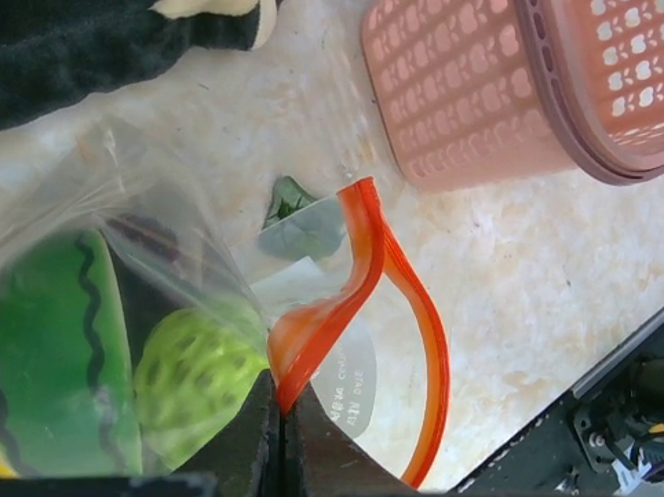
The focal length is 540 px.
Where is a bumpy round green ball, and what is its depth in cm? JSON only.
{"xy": [190, 379], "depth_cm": 24.1}
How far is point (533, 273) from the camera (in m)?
0.475
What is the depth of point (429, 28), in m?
0.322
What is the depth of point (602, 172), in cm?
26.0
